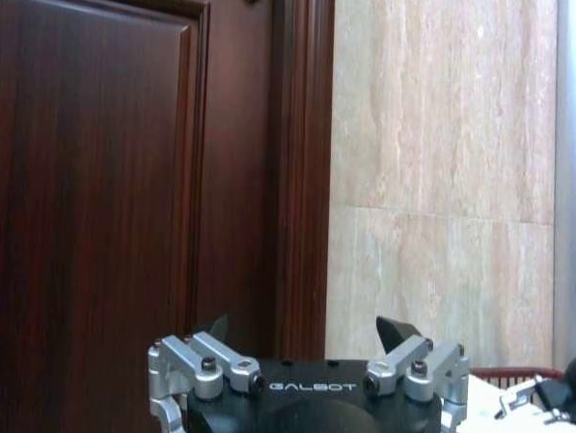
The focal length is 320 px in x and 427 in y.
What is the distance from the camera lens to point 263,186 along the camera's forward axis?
55.6 centimetres

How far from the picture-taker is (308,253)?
458mm

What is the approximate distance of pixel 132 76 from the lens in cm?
51.3

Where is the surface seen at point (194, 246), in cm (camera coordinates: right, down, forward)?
(-15.8, 3.8, 53.1)

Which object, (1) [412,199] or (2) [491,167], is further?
(2) [491,167]

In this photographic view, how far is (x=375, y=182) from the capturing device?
513mm

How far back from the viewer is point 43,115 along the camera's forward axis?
18.88 inches

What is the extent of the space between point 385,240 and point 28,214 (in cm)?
55.6

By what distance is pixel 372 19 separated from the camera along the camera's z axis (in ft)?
1.713

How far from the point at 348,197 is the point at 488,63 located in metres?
0.348

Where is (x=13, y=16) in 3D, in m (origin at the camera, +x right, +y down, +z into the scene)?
(-0.412, -0.224, 0.471)

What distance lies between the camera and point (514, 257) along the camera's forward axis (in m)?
0.584

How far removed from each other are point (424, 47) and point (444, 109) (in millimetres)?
88

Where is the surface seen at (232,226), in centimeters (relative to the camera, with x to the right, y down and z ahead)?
(-9.6, 1.2, 54.5)

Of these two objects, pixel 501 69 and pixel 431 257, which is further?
pixel 501 69

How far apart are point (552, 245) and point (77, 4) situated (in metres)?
0.907

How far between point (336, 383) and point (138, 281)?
18.32 inches

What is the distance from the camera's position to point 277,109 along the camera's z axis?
51.4 cm

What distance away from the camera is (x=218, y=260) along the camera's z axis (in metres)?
0.538

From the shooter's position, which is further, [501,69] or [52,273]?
[501,69]

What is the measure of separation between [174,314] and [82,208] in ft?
0.625
